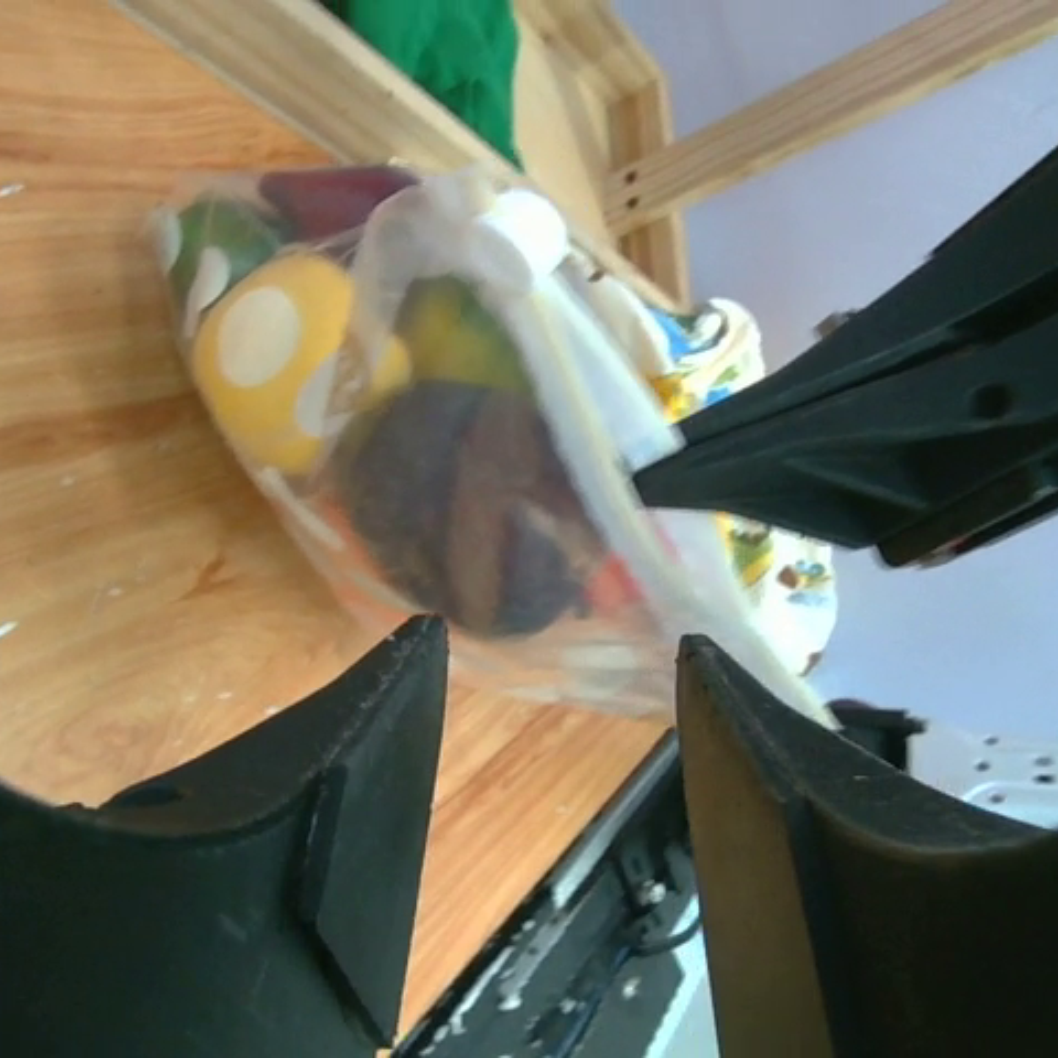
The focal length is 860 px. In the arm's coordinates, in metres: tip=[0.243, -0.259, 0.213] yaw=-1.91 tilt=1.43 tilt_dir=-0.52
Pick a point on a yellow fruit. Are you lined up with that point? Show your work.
Yellow fruit: pixel (276, 364)
Spot straight below the gripper: (32, 764)
Gap right in the picture: about -0.003 m
Gap up in the picture: about 0.107 m
Picture right, in the arm's axes = (cos(yaw), sin(yaw)) = (cos(-1.91), sin(-1.91)) = (-0.333, -0.943)
Picture up, in the arm's axes = (-sin(yaw), cos(yaw)) = (0.943, -0.333)
Move = gap right * picture right + gap up * picture up = -0.003 * (-0.333, -0.943) + 0.107 * (0.943, -0.333) = (0.102, -0.033) m
Goal = tip + move = (0.243, -0.259) + (0.102, -0.033) = (0.345, -0.292) m
Distance to move = sqrt(0.102^2 + (-0.033)^2) = 0.107 m
Lined up (within 0.02 m)? 0.107 >= 0.02, so no
